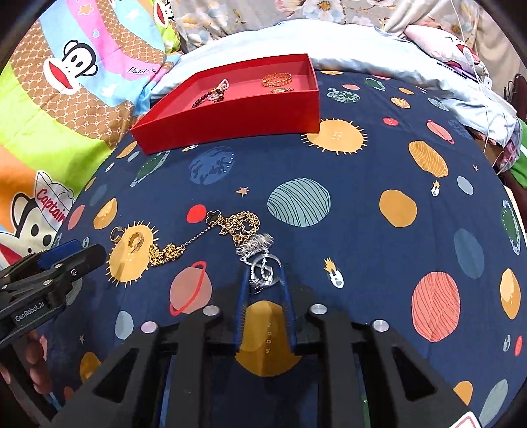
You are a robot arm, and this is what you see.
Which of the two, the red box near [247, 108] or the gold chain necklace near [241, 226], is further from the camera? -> The red box
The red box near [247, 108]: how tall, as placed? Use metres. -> 0.051m
